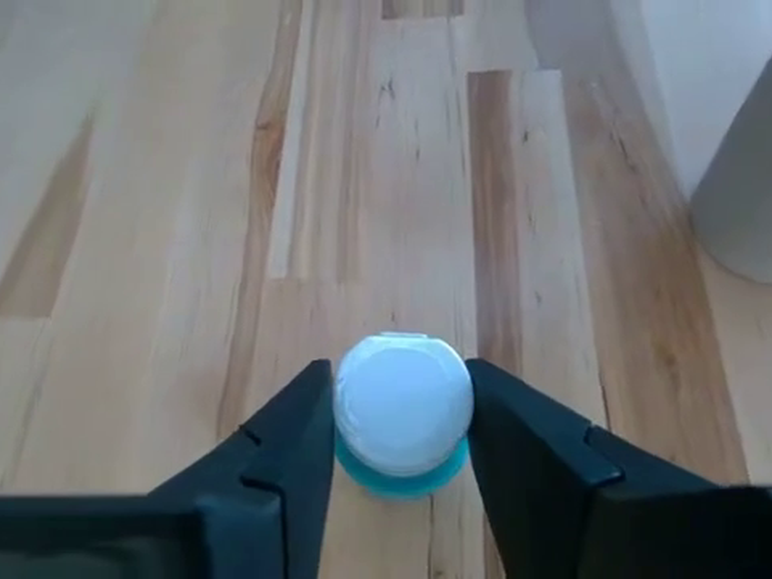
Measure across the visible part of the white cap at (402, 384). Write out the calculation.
Physical size ≈ 2.6 cm
Endpoints: (402, 333), (402, 475)
Size in the image = 475 - 333 = 142 px
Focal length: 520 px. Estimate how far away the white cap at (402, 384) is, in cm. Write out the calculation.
Distance = focal length · physical size / size in the image = 520 · 2.6 / 142 = 9.5 cm
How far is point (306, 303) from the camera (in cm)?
21.6
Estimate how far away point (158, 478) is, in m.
0.193
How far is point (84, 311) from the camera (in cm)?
22.5
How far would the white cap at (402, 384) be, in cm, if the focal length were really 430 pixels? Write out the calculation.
Distance = focal length · physical size / size in the image = 430 · 2.6 / 142 = 7.9 cm
